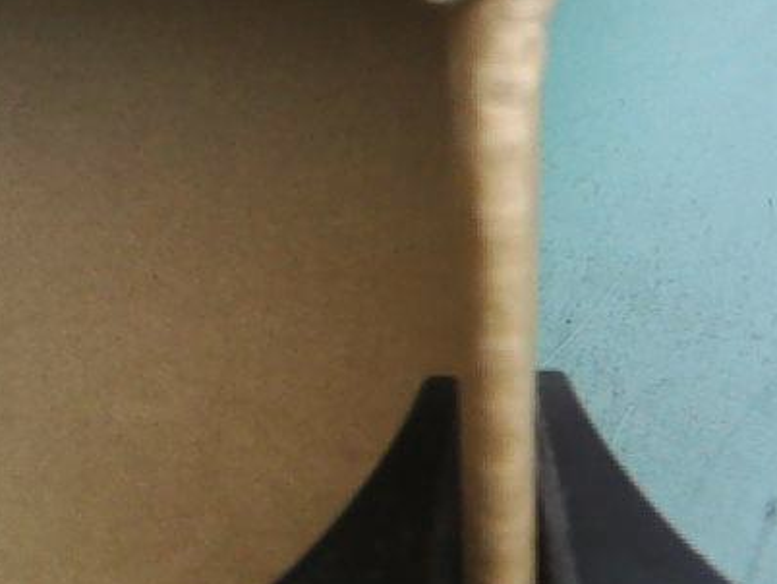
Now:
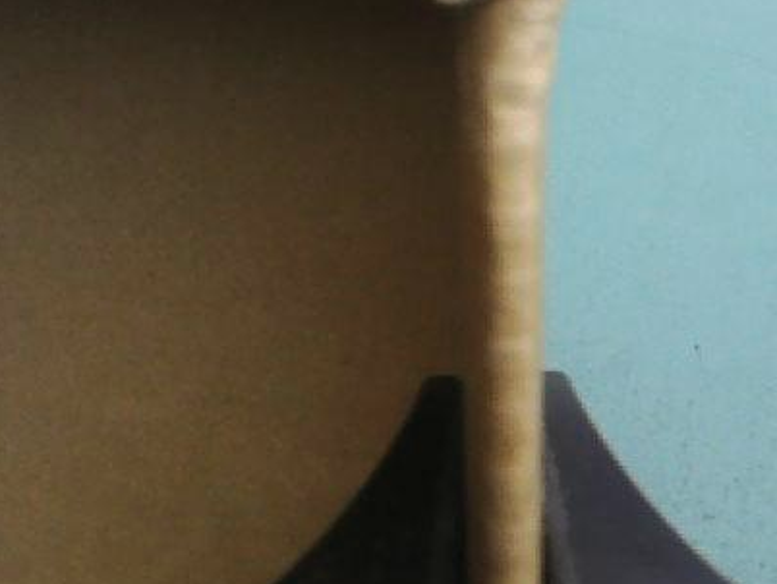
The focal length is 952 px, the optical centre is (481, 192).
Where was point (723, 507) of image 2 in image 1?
[769, 331]
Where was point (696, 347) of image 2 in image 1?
[768, 199]
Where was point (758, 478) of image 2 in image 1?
out of view
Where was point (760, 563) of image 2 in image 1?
out of view
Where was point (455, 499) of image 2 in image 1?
on the gripper
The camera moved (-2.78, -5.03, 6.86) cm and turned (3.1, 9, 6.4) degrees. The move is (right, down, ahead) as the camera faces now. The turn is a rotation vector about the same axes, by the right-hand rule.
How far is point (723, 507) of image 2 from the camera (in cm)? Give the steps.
Match in image 1: (769, 331)
Lens distortion: small
Without the rotation = (769, 331) rotated by (-3.1, -9, -6.4) degrees = (630, 354)
Parallax in y = 354 - 507 = -153 px
Pixels from centre = 354 - 192 = 162 px
Depth = (focal length * move down - pixels from centre * move ahead) / parallax = (952 * (-5.03) - 162 * 6.86) / (-153) = (-4788.56 - 1111.32) / (-153) = -5899.88 / (-153) = 38.6 cm
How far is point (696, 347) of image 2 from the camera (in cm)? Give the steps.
Match in image 1: (768, 199)
Lens distortion: small
Without the rotation = (768, 199) rotated by (-3.1, -9, -6.4) degrees = (613, 227)
Parallax in y = 227 - 347 = -120 px
Pixels from centre = 227 - 192 = 35 px
Depth = (focal length * move down - pixels from centre * move ahead) / parallax = (952 * (-5.03) - 35 * 6.86) / (-120) = (-4788.56 - 240.1) / (-120) = -5028.66 / (-120) = 41.9 cm
